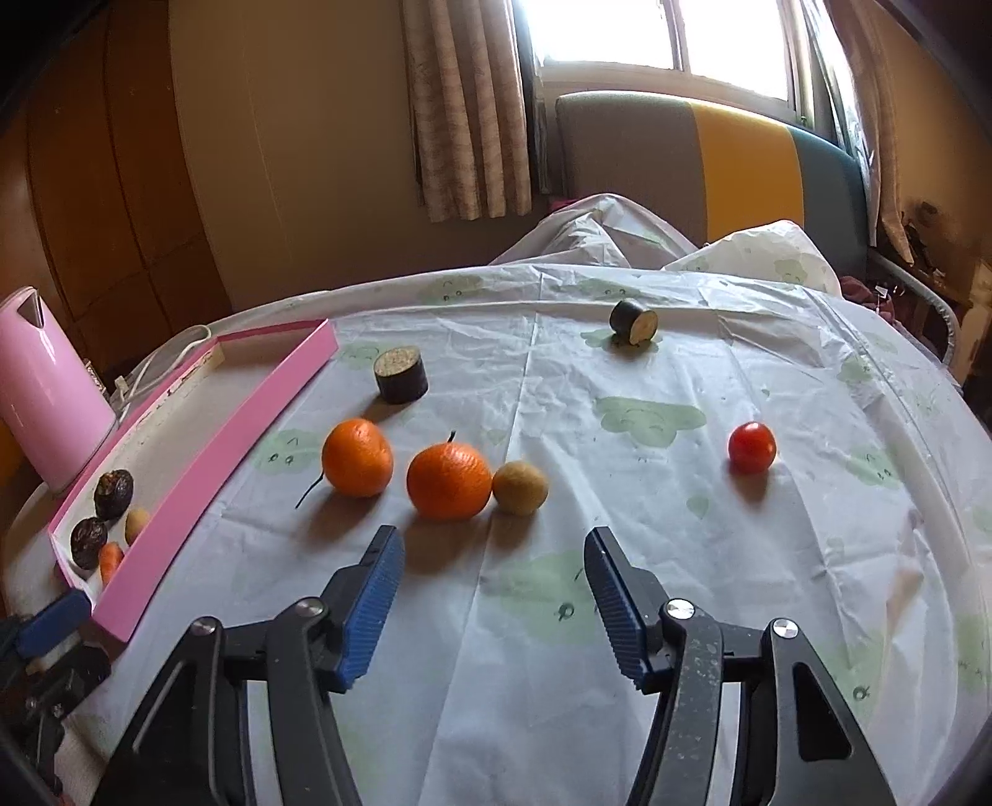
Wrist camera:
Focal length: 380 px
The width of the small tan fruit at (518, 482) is 2.5cm.
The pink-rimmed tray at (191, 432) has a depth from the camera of 25.7cm.
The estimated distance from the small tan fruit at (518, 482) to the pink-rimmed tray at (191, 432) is 29.0cm.
